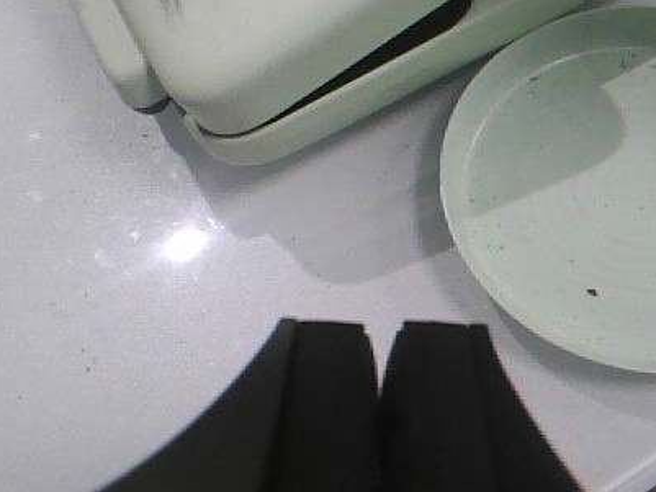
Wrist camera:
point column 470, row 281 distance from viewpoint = 364mm
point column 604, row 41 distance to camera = 390mm
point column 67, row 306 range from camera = 392mm
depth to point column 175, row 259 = 393mm
